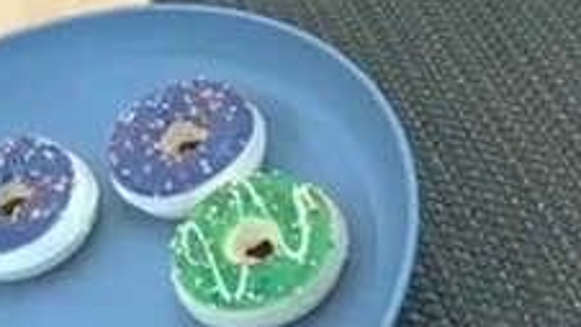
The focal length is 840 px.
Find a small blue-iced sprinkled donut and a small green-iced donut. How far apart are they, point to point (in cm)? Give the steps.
Small blue-iced sprinkled donut: pixel (16, 202), depth: about 24.7 cm
Small green-iced donut: pixel (260, 245), depth: about 22.8 cm
Difference in the image plane: about 7.7 cm
Depth difference = 24.7 - 22.8 = 1.9 cm
Total distance = sqrt(difference in the image plane^2 + depth difference^2) = sqrt(7.7^2 + 1.9^2) = 7.9 cm
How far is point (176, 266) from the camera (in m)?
0.226
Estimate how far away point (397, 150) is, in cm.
23.1
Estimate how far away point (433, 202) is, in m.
0.254
